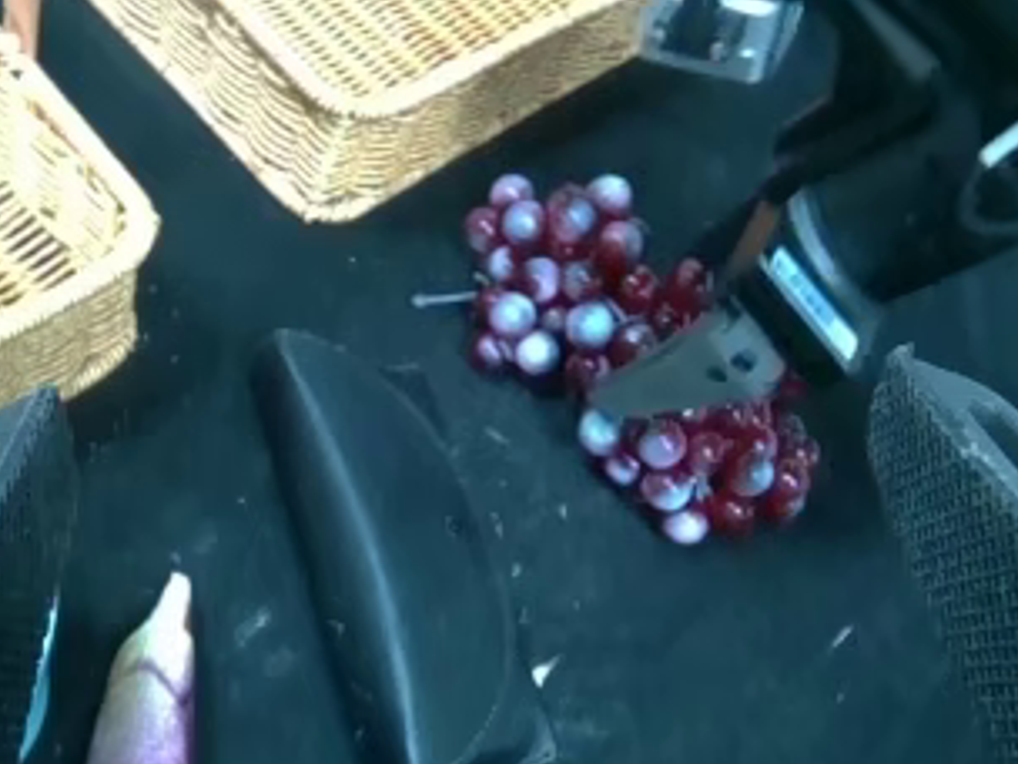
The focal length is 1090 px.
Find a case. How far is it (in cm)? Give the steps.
Location: (390, 567)
Edge pixels: (313, 589), (493, 537)
Apparent size = sqrt((493 - 313)**2 + (589 - 537)**2) = 187 px
Real size ~ 6.6 cm
Distance = focal length * real size / apparent size = 1090 * 6.6 / 187 = 38.5 cm
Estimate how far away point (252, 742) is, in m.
0.357
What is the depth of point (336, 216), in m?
0.469
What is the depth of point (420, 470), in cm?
38.8
